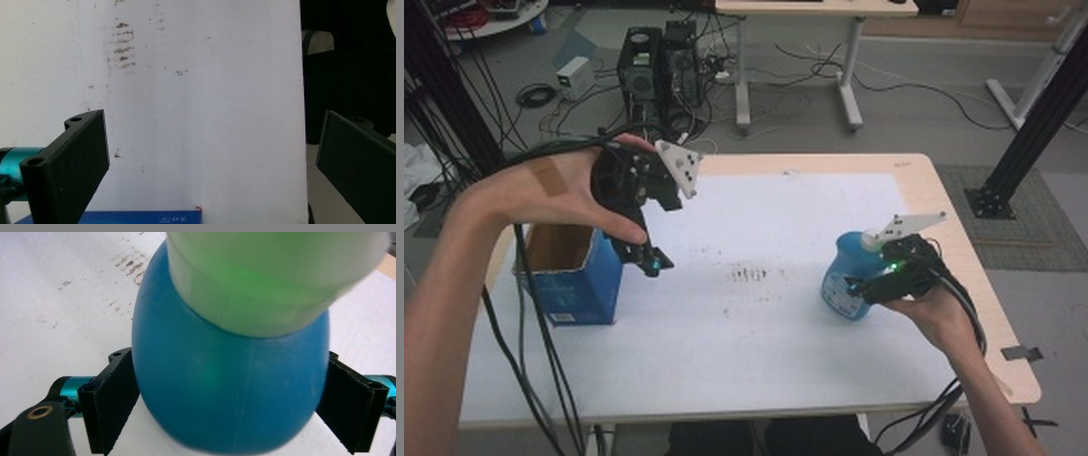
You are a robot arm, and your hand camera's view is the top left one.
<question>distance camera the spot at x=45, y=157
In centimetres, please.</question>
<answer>7 cm or so.</answer>
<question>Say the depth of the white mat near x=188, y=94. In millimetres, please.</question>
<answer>352 mm or so.</answer>
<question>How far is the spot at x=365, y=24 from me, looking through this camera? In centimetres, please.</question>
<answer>Close to 44 cm.</answer>
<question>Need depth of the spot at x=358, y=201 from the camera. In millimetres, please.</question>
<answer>84 mm from the camera.</answer>
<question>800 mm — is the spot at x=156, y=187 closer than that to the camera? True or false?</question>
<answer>true</answer>
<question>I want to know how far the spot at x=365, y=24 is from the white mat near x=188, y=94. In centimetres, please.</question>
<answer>33 cm</answer>
